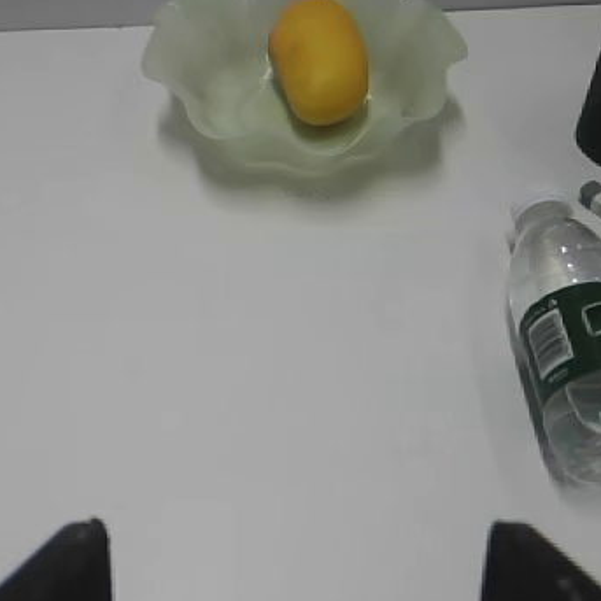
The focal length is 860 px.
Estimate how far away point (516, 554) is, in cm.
10.4
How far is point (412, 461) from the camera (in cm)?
41.4
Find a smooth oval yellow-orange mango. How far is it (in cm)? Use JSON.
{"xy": [318, 51], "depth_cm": 56.3}
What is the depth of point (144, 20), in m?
0.679
